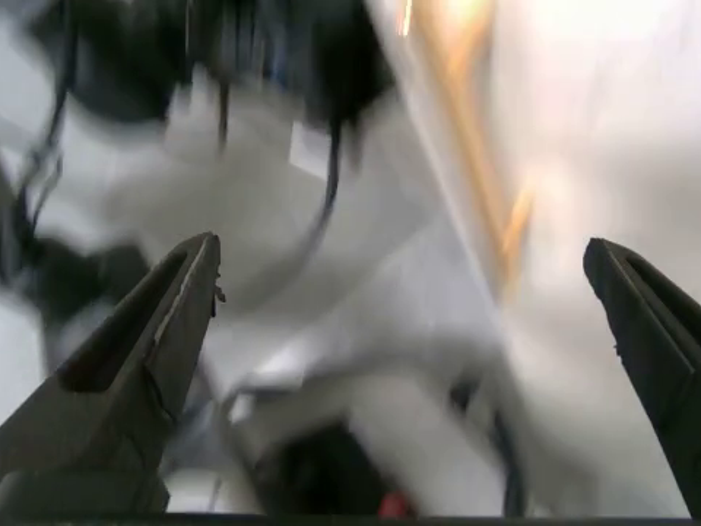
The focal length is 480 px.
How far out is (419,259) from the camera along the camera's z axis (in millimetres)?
940

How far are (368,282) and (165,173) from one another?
0.433 metres

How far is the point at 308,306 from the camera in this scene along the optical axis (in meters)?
0.920

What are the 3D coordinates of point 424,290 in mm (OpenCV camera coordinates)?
(142, 52, 903)

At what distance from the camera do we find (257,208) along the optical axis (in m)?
0.746

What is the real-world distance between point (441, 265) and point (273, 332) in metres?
0.346

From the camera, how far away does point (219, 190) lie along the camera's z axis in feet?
2.328

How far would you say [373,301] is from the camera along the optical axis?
0.948m

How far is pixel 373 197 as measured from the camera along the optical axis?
82.5 cm

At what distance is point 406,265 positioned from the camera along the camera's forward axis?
949 mm

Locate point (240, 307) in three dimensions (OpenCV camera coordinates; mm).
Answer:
(-193, 80, 856)

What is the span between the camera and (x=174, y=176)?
0.675m

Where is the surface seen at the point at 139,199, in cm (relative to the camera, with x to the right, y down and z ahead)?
(-29.1, -8.8, 67.4)

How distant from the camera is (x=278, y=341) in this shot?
37.05 inches
